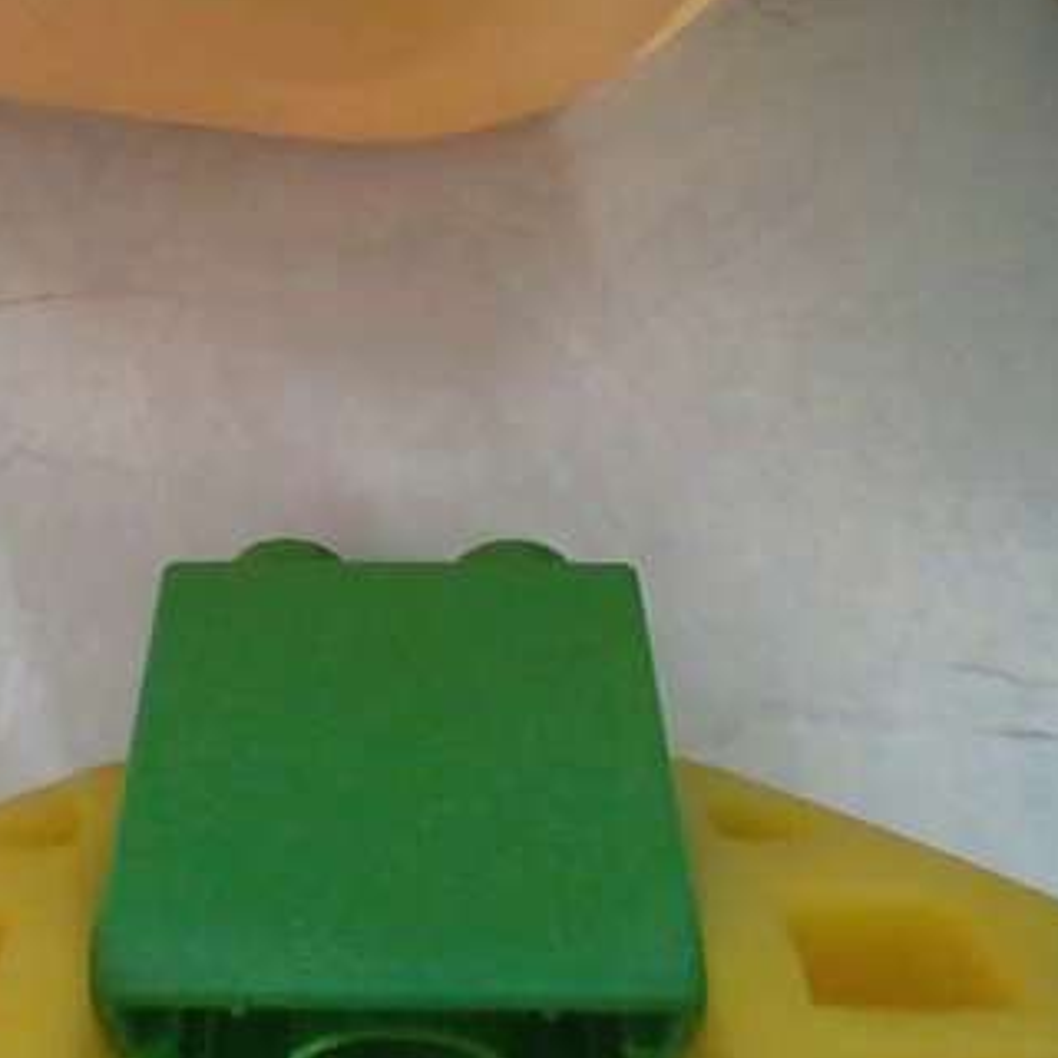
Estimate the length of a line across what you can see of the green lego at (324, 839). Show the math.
Physical size ≈ 2.9 cm
Opposite edges: (114, 839), (682, 839)
Apparent size = 682 - 114 = 568 px
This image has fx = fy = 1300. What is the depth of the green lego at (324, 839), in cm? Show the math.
Distance from the camera = focal length · physical size / apparent size = 1300 · 2.9 / 568 = 6.6 cm
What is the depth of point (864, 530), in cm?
11.1
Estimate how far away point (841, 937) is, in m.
0.068
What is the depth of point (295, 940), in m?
0.062
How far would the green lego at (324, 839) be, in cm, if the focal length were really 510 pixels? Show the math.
Distance from the camera = focal length · physical size / apparent size = 510 · 2.9 / 568 = 2.6 cm
